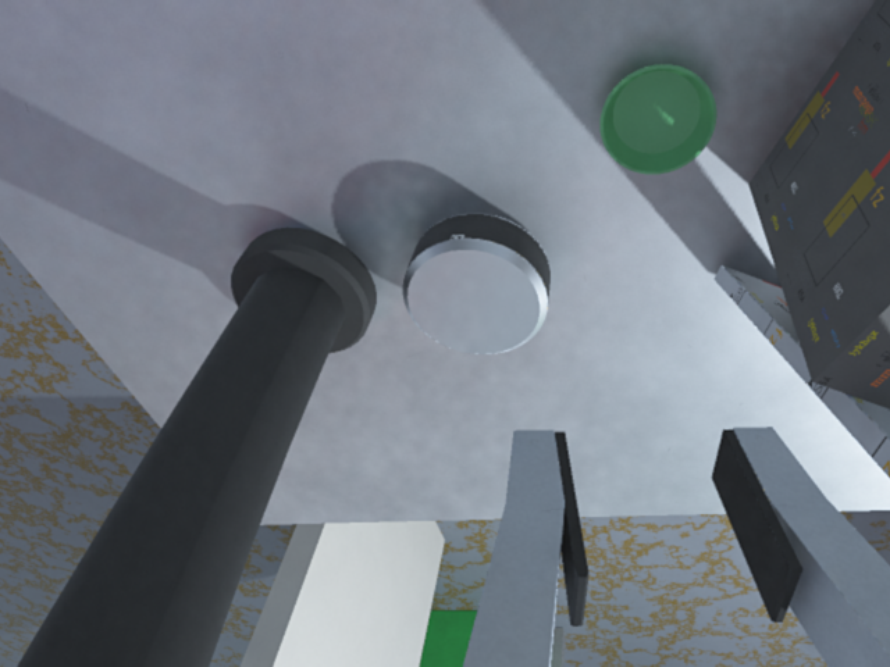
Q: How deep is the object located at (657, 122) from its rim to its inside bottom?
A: 1.0 cm
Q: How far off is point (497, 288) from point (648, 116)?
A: 11.9 cm
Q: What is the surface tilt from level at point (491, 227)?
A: 90°
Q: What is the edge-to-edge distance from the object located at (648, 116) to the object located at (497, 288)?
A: 6.7 cm
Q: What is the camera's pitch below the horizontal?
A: 47°
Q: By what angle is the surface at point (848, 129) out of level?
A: 90°
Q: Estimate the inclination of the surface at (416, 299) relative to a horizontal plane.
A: 1°
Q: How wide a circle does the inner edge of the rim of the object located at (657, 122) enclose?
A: 5.2 cm
